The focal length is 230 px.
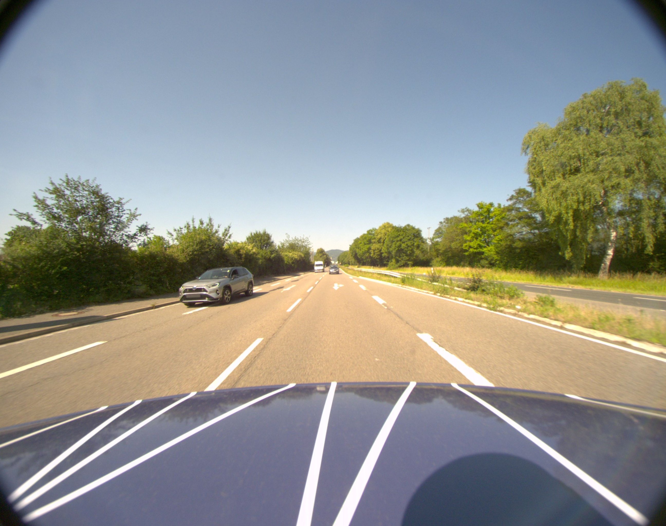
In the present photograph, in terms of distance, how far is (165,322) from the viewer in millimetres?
7772

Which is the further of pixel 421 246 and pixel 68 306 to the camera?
pixel 421 246

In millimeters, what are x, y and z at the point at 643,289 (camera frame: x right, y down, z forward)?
(19073, 1488, 14450)

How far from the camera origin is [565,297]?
12.1m

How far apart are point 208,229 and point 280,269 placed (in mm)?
20009

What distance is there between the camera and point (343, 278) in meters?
27.4

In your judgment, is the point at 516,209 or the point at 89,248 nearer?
the point at 89,248

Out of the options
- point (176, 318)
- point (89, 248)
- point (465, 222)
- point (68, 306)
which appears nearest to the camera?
point (176, 318)

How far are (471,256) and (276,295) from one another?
146ft

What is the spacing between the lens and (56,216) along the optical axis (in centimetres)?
967

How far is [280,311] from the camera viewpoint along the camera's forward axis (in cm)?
876

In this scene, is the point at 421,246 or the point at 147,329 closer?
the point at 147,329

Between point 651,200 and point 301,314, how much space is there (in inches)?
901

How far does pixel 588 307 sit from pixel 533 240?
25177 millimetres

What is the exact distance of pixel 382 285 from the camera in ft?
60.0

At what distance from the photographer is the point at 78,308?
963cm

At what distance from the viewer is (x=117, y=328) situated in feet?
24.3

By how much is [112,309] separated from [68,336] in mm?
3451

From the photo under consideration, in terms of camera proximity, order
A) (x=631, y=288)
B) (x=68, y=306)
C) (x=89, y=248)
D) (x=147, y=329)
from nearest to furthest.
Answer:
(x=147, y=329), (x=68, y=306), (x=89, y=248), (x=631, y=288)

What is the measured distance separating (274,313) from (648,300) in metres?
18.4

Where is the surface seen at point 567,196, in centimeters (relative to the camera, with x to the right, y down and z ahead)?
(1662, -495, 1666)

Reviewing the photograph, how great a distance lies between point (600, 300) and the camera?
36.1 feet

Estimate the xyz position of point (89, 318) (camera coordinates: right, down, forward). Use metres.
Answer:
(-8.73, 1.88, 8.33)
